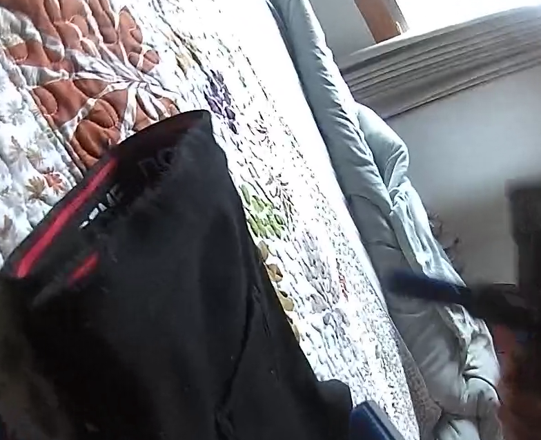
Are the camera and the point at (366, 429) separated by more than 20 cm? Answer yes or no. no
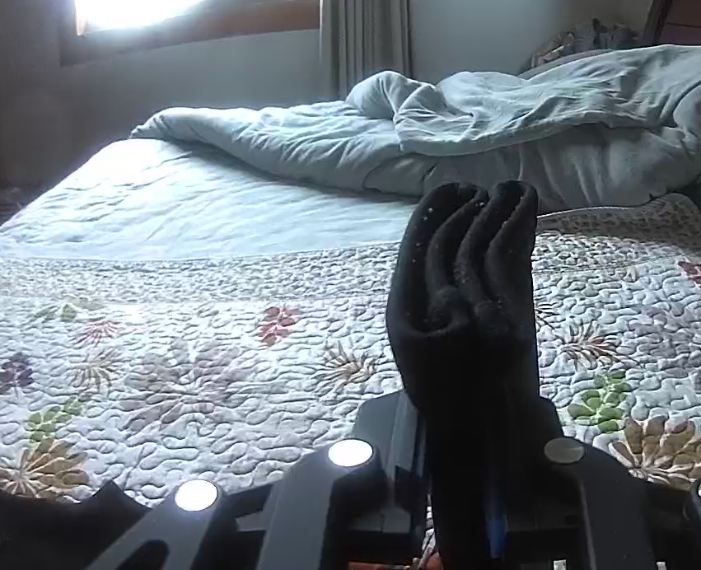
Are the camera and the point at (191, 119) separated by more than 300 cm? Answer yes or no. no
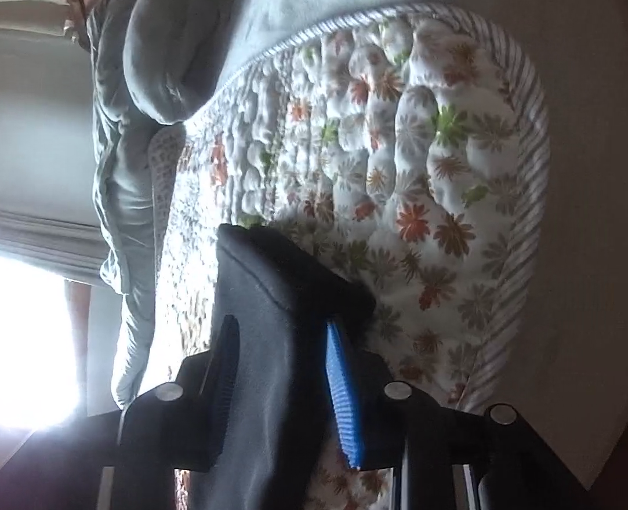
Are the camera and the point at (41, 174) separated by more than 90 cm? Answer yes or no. yes
